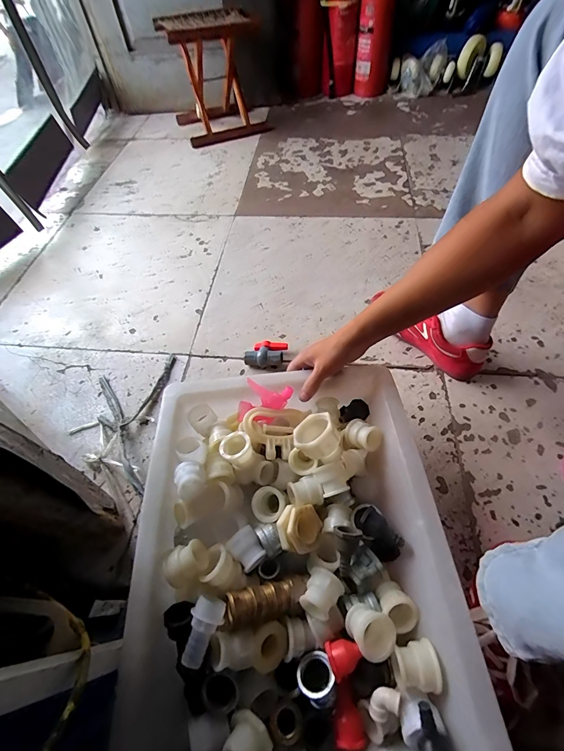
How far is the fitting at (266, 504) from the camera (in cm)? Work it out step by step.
Edge pixels: (267, 485), (267, 523)
Real size ≈ 5.0 cm
Size in the image = 523 − 485 = 38 px
Focal length ≈ 340 px
Distance = focal length × real size / size in the image = 340 × 5.0 / 38 = 44.7 cm
